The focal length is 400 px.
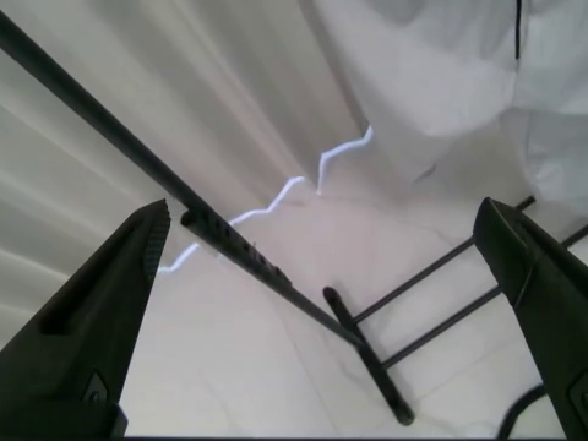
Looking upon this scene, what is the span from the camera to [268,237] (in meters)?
1.398

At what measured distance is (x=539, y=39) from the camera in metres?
0.458

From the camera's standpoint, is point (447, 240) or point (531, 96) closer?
point (531, 96)

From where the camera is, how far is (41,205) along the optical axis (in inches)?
40.76

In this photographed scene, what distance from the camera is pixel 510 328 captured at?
93.6 centimetres

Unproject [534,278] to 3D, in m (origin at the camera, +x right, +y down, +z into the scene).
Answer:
(0.075, 0.018, 0.121)

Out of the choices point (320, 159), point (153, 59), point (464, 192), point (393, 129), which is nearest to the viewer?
point (393, 129)

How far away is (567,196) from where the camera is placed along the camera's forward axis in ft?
2.425

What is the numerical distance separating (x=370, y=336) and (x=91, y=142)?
0.891m

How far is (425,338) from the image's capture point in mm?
1004

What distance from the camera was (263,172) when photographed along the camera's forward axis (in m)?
1.380

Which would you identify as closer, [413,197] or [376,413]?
[376,413]

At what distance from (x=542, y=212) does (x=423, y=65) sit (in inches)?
26.99

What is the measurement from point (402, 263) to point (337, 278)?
0.198 metres

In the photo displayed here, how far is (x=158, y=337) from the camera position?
138.6cm

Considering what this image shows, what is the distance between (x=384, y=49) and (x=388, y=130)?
152 millimetres

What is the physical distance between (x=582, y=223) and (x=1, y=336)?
1.703 metres

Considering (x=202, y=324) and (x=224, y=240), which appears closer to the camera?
(x=224, y=240)

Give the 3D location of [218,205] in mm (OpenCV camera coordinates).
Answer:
(-265, -54, 1406)

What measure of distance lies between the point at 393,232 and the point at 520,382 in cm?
50.2

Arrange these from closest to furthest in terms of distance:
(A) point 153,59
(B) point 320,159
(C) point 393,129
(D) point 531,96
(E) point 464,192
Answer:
(D) point 531,96
(C) point 393,129
(A) point 153,59
(E) point 464,192
(B) point 320,159

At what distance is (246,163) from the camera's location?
1321 mm

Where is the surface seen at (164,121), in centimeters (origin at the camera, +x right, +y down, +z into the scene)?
(-35.8, -27.5, 109.9)
